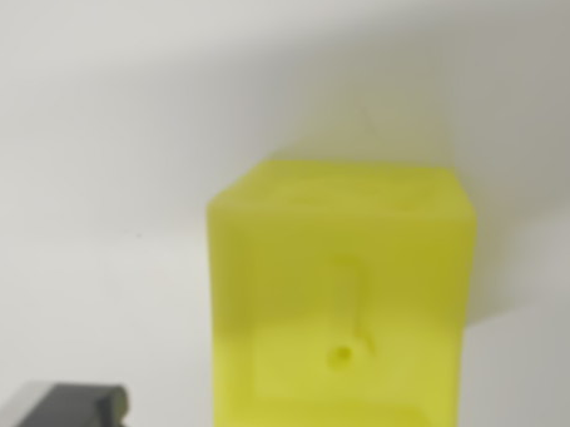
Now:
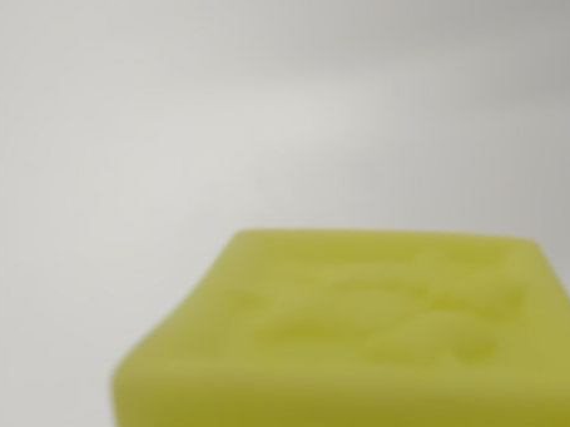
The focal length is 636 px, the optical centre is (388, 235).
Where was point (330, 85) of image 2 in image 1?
[240, 120]
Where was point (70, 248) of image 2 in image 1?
out of view
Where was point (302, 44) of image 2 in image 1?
[184, 40]
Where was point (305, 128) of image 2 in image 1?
[194, 198]
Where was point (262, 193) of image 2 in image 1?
[119, 313]
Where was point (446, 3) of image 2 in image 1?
out of view
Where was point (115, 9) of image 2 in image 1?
out of view
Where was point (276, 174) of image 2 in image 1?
[143, 280]
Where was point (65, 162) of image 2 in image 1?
out of view
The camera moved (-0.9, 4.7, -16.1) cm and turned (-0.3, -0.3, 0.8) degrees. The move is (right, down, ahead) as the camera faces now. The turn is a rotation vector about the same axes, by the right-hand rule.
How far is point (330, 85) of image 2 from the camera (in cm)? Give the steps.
Same point in image 1: (240, 120)
Lens distortion: small
With the camera's turn undone = (240, 120) rotated by (0.3, 0.3, -0.8) degrees = (242, 119)
Disparity in x = 242 - 330 = -88 px
Pixels from centre = 242 - 388 = -146 px
Depth = (focal length * move right - pixels from centre * move ahead) / disparity = (636 * (-0.9) - (-146) * (-16.1)) / (-88) = (-572.4 - 2350.6) / (-88) = -2923 / (-88) = 33.2 cm
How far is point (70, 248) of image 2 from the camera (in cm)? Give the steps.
Same point in image 1: out of view, so can't triangulate
Depth by eye ≈ 36.4 cm
